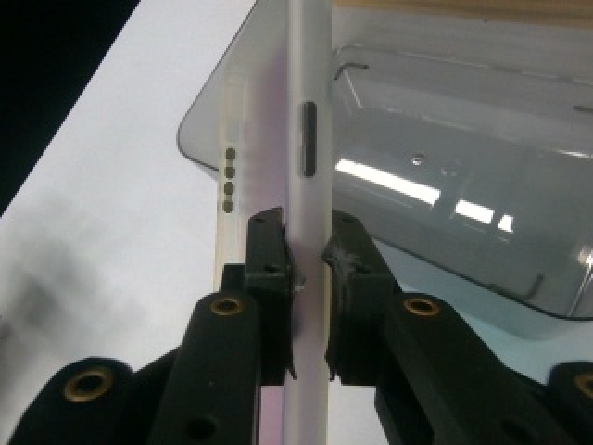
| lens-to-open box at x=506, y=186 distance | 10.4 inches |
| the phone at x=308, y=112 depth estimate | 3.5 inches |
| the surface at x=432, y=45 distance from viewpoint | 12.5 inches |
